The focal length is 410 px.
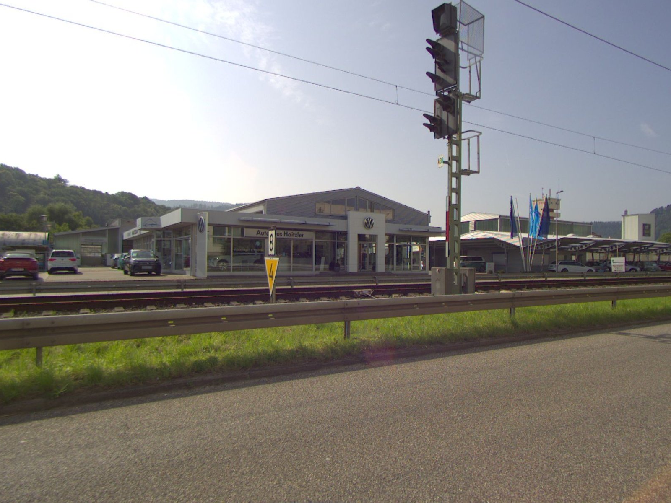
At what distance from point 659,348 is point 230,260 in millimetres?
23913

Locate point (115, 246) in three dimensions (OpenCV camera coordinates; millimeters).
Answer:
(-29607, -704, 54576)

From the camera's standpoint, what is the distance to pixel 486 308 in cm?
911

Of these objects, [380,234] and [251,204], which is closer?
[251,204]

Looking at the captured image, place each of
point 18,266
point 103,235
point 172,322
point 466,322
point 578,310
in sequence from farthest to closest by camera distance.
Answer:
point 103,235 > point 18,266 > point 578,310 > point 466,322 > point 172,322

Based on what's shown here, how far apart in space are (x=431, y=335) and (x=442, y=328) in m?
0.55

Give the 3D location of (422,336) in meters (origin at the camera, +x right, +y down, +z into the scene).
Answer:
(1.37, 1.29, 6.57)

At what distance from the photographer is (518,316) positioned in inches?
327

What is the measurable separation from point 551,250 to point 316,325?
50059 mm

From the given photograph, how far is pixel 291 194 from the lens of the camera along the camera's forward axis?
30.0 meters

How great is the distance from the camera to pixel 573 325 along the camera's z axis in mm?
8545

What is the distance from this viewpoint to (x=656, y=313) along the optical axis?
10.4m

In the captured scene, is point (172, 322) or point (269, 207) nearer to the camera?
point (172, 322)

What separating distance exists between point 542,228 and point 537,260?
6.18 meters

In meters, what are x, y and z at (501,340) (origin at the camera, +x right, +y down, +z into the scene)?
(2.85, 1.47, 7.21)

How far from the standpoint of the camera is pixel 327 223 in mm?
30503

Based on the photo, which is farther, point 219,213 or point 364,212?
point 364,212

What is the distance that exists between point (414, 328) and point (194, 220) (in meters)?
21.6

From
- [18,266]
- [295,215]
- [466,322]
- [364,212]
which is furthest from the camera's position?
[364,212]

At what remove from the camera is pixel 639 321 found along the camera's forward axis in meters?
9.50

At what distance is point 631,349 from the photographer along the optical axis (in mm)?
6767

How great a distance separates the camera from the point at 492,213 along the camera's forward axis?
64.6 meters

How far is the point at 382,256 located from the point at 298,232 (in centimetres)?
726
